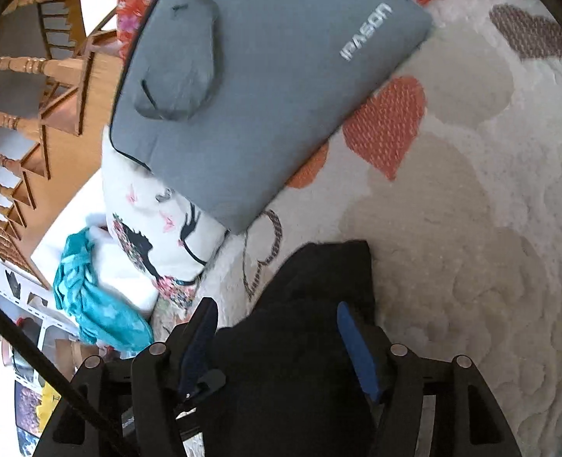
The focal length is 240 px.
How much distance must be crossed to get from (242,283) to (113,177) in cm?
34.7

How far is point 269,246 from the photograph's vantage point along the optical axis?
0.877ft

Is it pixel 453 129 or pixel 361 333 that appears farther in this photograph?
pixel 453 129

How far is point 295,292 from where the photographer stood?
15.7 centimetres

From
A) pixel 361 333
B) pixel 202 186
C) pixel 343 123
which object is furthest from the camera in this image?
pixel 202 186

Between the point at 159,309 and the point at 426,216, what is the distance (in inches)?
32.55

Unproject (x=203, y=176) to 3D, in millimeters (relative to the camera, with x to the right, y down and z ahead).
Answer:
(-105, -71, 306)

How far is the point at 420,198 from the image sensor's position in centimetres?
12.4

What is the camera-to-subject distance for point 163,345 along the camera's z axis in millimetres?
72

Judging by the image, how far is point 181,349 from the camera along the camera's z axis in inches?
2.87

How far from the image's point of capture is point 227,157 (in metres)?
0.277

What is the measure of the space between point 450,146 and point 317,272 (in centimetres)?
12.1

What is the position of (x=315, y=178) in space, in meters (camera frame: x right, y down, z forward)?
(0.033, -0.048, 0.226)

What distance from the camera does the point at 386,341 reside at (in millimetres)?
78

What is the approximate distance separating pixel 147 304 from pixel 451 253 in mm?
842

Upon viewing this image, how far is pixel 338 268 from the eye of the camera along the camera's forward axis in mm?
148

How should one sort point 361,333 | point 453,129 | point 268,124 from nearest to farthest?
point 361,333, point 453,129, point 268,124

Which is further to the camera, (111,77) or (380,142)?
(111,77)

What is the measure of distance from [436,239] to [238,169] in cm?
23.3

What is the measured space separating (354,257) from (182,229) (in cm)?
31.5

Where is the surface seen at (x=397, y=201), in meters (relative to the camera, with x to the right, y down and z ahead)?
(0.074, -0.018, 0.139)

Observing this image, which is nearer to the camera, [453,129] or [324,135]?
[453,129]

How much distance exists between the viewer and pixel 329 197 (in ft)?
0.656
